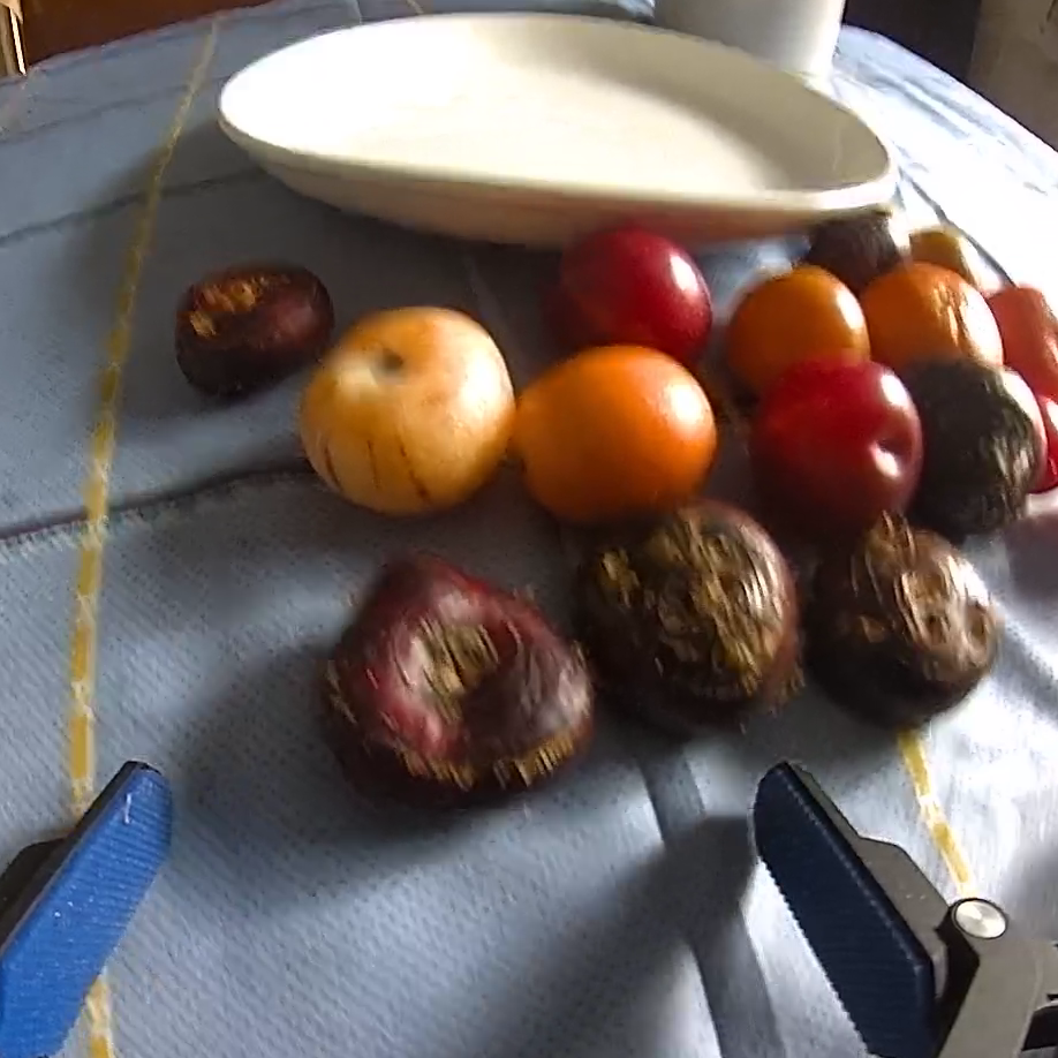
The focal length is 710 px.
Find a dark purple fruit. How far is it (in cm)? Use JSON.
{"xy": [454, 695], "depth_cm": 10.6}
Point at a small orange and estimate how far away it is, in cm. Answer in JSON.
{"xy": [614, 435], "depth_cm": 12.6}
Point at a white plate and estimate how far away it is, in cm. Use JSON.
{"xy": [480, 128], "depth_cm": 25.1}
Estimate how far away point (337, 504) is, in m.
0.15
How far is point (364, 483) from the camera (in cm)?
13.0
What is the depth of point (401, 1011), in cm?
9.6
